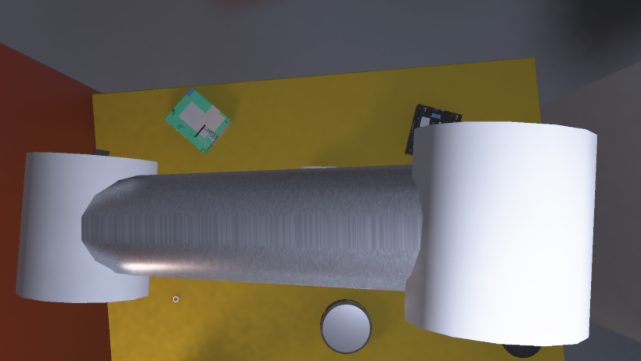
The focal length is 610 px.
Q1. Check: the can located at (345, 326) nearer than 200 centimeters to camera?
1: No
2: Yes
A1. 2

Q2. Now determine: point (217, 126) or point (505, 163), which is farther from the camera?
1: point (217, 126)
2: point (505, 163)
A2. 1

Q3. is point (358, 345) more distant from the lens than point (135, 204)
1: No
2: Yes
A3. 2

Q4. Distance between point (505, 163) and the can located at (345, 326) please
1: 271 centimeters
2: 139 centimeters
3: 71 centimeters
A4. 3

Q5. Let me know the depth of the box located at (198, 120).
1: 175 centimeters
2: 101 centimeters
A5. 2

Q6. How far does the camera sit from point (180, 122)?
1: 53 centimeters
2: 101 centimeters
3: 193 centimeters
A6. 2

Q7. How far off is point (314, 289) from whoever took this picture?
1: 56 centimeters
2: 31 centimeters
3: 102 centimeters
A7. 3

